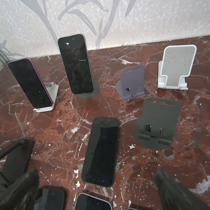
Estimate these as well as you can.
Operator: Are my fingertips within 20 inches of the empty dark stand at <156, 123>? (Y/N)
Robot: Y
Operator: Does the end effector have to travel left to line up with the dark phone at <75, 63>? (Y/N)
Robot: Y
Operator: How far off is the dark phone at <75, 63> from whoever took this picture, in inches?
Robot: Approximately 12.5 inches
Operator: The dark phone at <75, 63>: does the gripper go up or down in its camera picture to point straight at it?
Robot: Up
